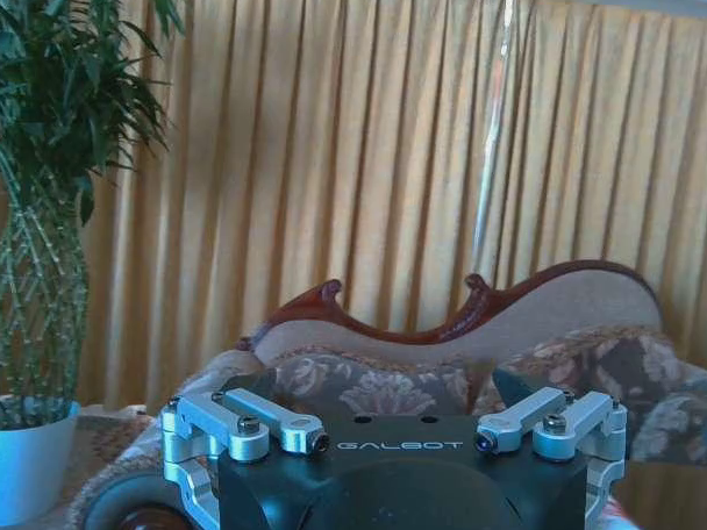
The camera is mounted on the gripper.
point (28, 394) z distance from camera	1.61 metres
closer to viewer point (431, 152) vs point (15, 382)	point (15, 382)
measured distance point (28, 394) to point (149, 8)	1.77 metres
